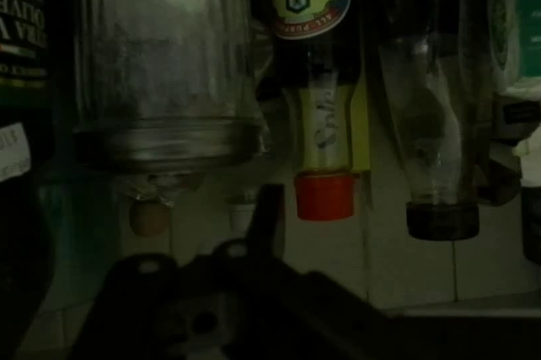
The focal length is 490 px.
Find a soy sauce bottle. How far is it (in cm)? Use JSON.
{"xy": [314, 23], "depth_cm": 24.4}
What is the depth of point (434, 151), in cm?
27.3
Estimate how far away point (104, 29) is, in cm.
17.7
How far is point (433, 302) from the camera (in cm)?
44.7
